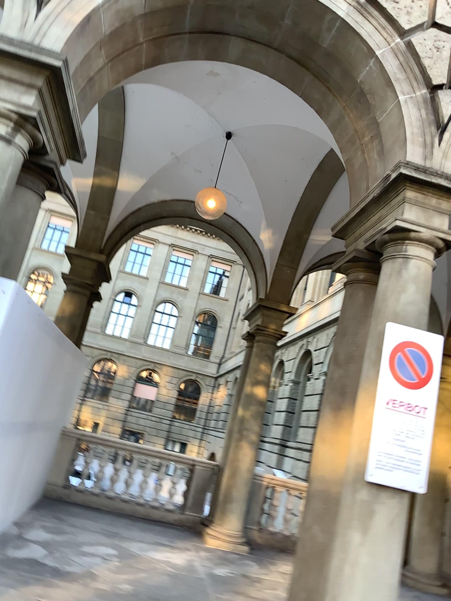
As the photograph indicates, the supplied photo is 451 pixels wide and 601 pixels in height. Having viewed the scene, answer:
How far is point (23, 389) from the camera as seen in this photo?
451 cm

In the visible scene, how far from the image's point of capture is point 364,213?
409 centimetres

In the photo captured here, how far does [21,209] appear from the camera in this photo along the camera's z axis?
3.79 meters

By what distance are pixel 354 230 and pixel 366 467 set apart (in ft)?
6.15

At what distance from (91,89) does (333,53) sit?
81.1 inches

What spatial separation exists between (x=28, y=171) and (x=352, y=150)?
2.78 metres

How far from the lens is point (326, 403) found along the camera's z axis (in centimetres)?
394

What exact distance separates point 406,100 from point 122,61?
2396 mm

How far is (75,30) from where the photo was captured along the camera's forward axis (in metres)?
3.45

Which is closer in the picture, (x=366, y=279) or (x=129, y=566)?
(x=366, y=279)

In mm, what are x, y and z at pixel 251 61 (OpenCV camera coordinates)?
(254, -2225, 4766)

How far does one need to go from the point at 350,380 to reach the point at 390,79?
7.54 ft

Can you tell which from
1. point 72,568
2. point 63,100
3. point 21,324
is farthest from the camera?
point 72,568

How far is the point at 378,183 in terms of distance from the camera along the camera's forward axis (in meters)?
3.84

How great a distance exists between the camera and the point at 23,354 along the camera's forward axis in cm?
420

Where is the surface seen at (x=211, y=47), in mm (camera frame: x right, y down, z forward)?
(-122, -2264, 4574)

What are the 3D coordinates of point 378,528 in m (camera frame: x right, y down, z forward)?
(0.92, 1.41, 3.00)

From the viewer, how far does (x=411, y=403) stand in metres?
3.20

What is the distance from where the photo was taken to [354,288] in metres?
3.97

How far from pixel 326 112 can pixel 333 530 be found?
143 inches

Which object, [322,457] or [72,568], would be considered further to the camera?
[72,568]

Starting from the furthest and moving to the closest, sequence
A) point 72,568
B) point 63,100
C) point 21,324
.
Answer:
point 72,568 → point 21,324 → point 63,100
